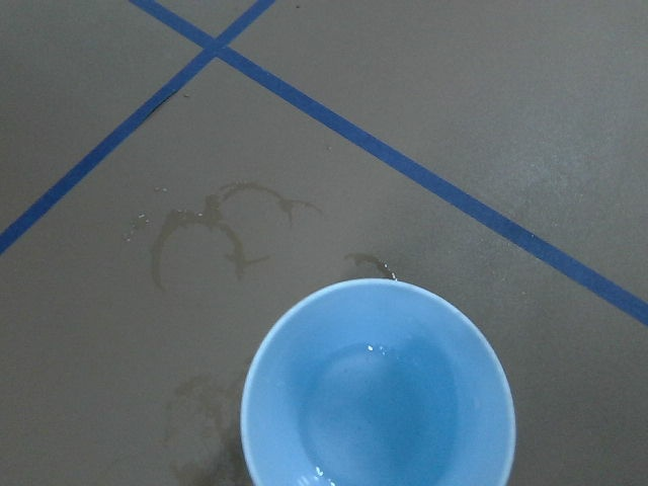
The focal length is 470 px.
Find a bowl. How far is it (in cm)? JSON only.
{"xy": [377, 387], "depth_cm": 20.5}
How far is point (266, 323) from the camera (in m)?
0.227
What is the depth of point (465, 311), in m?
0.224
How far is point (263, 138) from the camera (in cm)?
26.6
